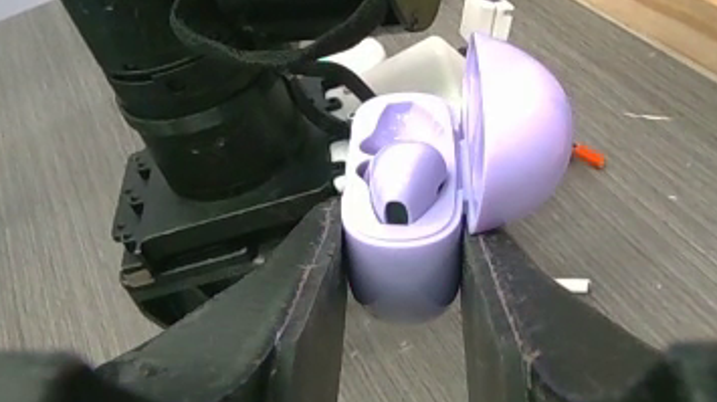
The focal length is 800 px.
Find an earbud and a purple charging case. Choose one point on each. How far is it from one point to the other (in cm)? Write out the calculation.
Earbud: at (411, 170), depth ≈ 12.9 cm
Purple charging case: at (469, 170), depth ≈ 13.1 cm
Difference in the image plane ≈ 1.0 cm
Depth difference = 13.1 - 12.9 = 0.2 cm
Distance = sqrt(difference in the image plane^2 + depth difference^2) = sqrt(1.0^2 + 0.2^2) = 1.0 cm
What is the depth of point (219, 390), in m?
0.064
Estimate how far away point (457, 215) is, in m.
0.129
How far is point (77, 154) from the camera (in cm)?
49.5
